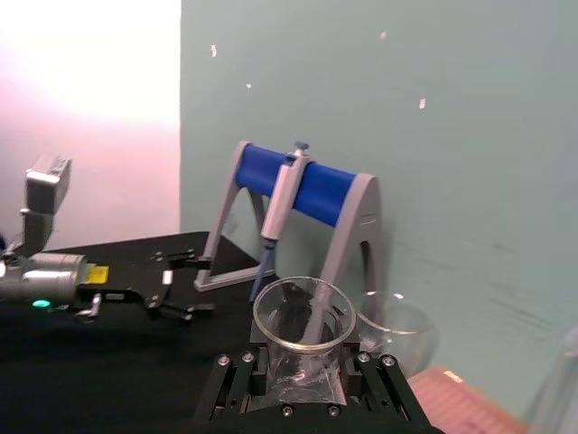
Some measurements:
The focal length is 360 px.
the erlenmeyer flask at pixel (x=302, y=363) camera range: 0.148 m
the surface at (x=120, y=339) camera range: 0.500 m
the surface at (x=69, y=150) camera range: 0.964 m
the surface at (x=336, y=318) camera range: 0.168 m
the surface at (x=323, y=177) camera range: 0.457 m
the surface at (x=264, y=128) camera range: 0.727 m
